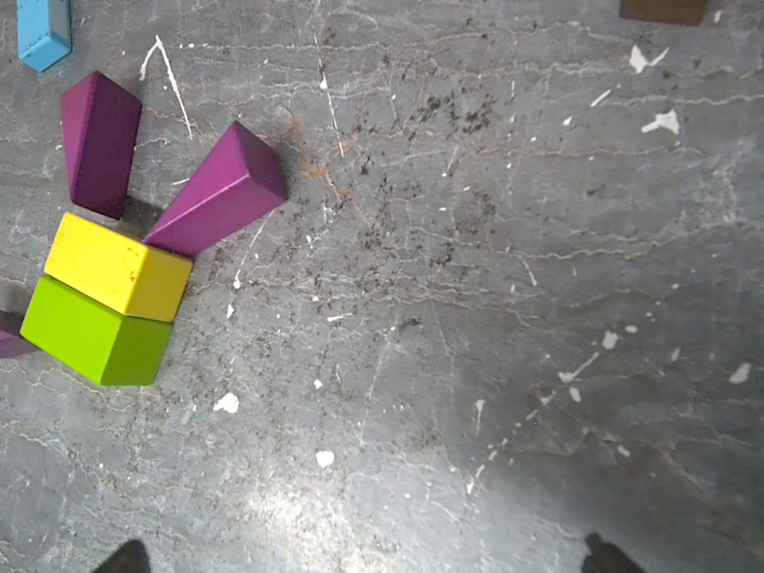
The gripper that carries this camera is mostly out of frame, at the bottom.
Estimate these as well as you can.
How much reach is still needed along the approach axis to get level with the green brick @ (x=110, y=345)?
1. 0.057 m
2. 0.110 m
2
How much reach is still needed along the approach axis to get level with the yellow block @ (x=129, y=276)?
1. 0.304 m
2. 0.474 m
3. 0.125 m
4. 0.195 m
3
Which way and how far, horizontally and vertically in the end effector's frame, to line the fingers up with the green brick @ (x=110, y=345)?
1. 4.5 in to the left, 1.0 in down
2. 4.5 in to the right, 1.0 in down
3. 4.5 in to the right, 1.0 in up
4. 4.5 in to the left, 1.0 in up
1
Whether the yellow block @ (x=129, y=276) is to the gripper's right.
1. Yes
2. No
2
